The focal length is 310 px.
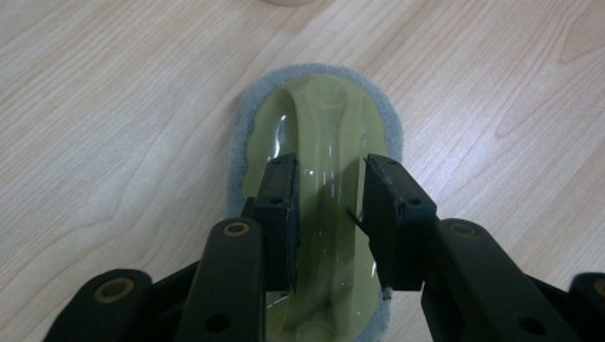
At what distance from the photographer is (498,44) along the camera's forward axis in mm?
172

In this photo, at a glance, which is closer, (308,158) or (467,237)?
(467,237)

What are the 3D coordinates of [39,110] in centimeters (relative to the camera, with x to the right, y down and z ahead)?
(-13.3, -3.1, 15.5)

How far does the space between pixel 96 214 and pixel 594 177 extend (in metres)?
0.266

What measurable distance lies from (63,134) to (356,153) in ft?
0.488

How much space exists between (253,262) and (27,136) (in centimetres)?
16.1

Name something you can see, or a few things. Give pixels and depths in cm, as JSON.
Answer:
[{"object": "wooden table", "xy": [107, 107], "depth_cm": 15.7}]

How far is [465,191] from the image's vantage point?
16.5 cm

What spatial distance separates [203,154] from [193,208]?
0.092 ft

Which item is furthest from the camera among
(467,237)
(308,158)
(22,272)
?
(22,272)

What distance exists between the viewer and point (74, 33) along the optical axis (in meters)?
0.158

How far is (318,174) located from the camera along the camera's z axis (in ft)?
0.321

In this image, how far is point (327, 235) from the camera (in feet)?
0.319

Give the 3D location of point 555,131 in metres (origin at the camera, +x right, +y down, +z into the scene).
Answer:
(0.141, -0.022, 0.171)

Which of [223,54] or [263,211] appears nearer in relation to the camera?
[263,211]

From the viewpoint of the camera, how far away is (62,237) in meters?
0.152

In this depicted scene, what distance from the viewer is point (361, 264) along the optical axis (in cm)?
10.0

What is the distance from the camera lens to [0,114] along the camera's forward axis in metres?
0.154
